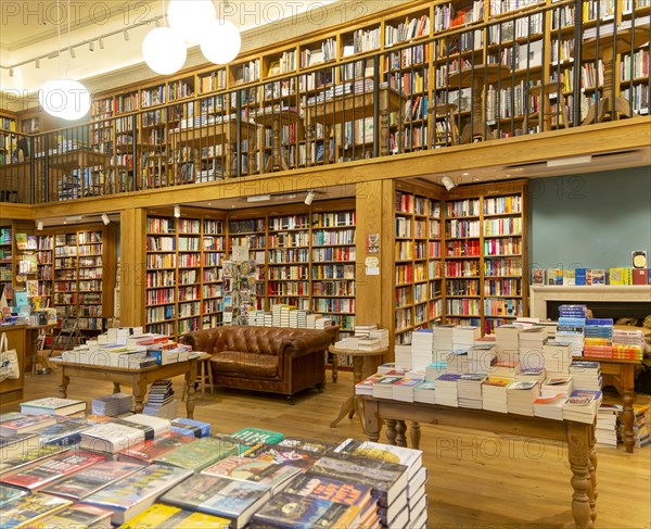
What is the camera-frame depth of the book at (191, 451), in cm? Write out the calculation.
Edges: (154, 459), (238, 447)
Real size across the line of sight: about 27.4 cm
Apparent size = sqrt((238 - 154)^2 + (459 - 447)^2) = 85 px
Focal length: about 510 px
Distance = focal length * real size / apparent size = 510 * 27.4 / 85 = 164.4 cm
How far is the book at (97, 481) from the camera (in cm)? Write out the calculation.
Edges: (40, 491), (145, 465)
Real size across the line of sight: about 30.5 cm
Apparent size = sqrt((145 - 40)^2 + (491 - 465)^2) = 108 px
Distance = focal length * real size / apparent size = 510 * 30.5 / 108 = 144.0 cm
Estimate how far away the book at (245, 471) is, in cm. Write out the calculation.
Edges: (201, 471), (300, 469)
Real size across the line of sight: about 29.0 cm
Apparent size = sqrt((300 - 201)^2 + (471 - 469)^2) = 99 px
Distance = focal length * real size / apparent size = 510 * 29.0 / 99 = 149.4 cm
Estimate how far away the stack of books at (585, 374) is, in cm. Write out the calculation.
Edges: (570, 375), (601, 375)
Real size across the line of sight: about 18.2 cm
Apparent size = 601 - 570 = 31 px
Distance = focal length * real size / apparent size = 510 * 18.2 / 31 = 299.4 cm
